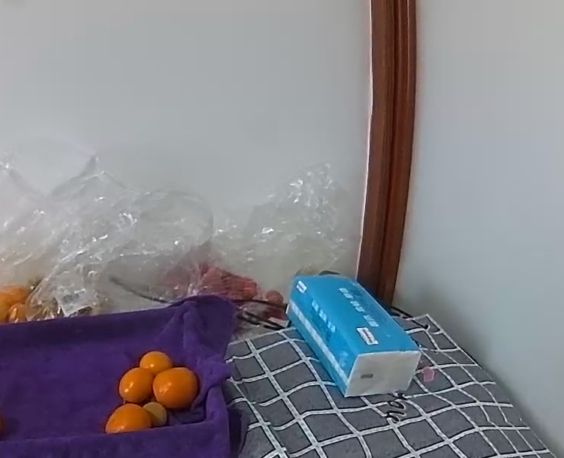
point (x=214, y=368) or point (x=102, y=170) farther away: point (x=102, y=170)
the blue tissue pack seen at (x=355, y=335) → the purple towel seen at (x=58, y=365) length (cm): 31.6
point (x=547, y=252) observed depth (cm): 48.4
farther from lens, the purple towel seen at (x=58, y=365) or point (x=106, y=225): point (x=106, y=225)
depth to the blue tissue pack seen at (x=355, y=335) (cm): 44.3
point (x=175, y=363) vs point (x=412, y=131) farther: point (x=412, y=131)
sensor-to-point (x=553, y=236) distance (cm): 47.6
